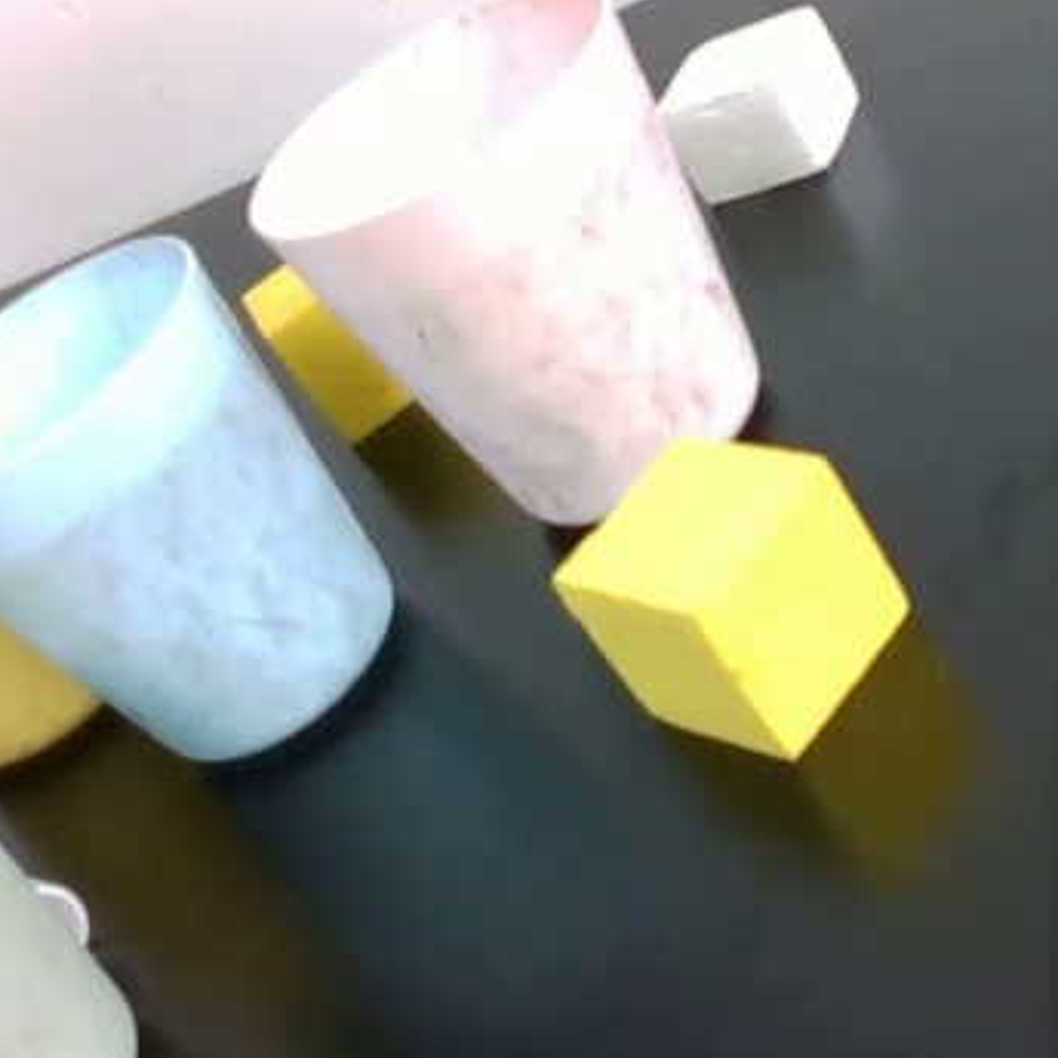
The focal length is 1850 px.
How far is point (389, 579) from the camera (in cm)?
32.8
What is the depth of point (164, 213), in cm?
58.4
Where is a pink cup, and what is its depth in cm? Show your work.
Position in the image: (484, 207)
Edges: (379, 358), (678, 170)
Apparent size = sqrt((678 - 379)^2 + (358 - 170)^2) = 353 px
True size ≈ 5.5 cm
Distance from the camera = focal length * true size / apparent size = 1850 * 5.5 / 353 = 28.8 cm
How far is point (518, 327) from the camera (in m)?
0.277
